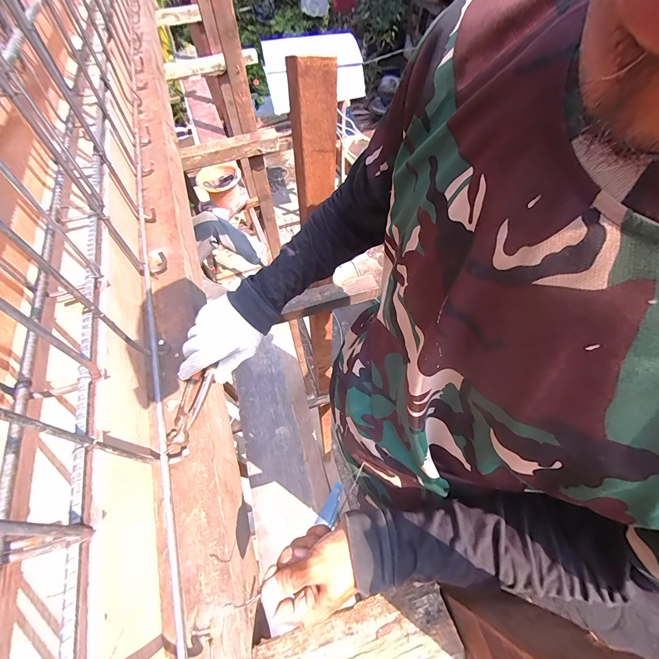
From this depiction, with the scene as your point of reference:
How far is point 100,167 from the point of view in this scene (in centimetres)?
56.3

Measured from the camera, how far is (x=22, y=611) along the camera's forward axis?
269mm

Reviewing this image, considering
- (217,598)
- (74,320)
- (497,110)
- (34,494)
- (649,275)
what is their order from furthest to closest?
(74,320)
(217,598)
(34,494)
(497,110)
(649,275)

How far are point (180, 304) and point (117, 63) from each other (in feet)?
2.766

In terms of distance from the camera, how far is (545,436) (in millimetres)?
181

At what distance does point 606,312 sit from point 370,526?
28.1 centimetres

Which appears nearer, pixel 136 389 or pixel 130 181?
pixel 136 389

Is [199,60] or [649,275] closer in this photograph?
[649,275]

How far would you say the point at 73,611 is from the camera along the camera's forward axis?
23.6cm

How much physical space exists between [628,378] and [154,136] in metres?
1.022

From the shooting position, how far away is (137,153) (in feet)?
2.493

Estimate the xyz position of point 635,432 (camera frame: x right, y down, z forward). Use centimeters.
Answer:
(14.1, 4.7, 14.5)

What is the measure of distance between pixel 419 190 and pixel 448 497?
32.0 cm

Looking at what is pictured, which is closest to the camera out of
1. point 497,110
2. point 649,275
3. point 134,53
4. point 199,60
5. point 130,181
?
point 649,275

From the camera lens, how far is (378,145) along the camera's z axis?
0.342 metres

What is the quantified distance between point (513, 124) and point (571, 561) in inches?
13.49

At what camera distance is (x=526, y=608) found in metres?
0.272

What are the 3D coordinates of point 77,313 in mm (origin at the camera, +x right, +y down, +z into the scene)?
(-346, -22, 431)

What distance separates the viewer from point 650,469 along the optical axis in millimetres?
145

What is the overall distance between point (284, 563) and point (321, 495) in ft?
2.905

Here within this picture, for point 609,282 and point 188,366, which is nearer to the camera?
point 609,282

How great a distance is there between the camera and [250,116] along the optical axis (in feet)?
3.292

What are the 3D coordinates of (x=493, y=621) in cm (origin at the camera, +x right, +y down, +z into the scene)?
(13.9, 24.7, 26.6)
